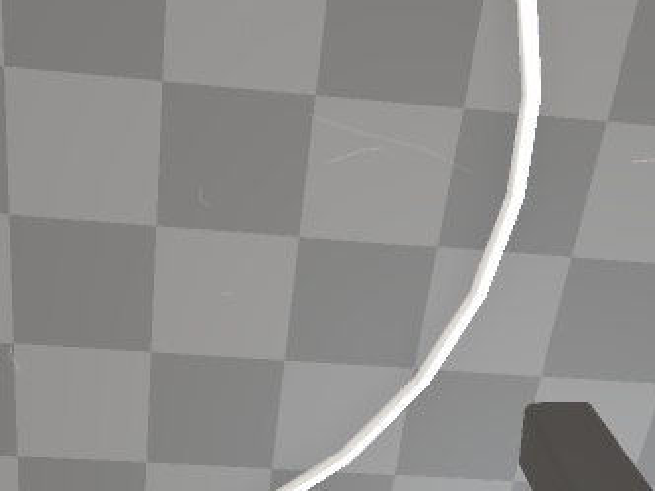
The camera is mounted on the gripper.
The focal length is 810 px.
* **the surface at (431,2) z-depth:** 0.219 m.
* **the surface at (488,91) z-depth:** 0.229 m.
* **the surface at (283,415) z-depth:** 0.261 m.
* **the surface at (363,458) z-depth:** 0.271 m.
* **the surface at (245,450) z-depth:** 0.265 m.
* **the surface at (200,391) z-depth:** 0.255 m.
* **distance the surface at (363,458) to the surface at (488,91):** 0.125 m.
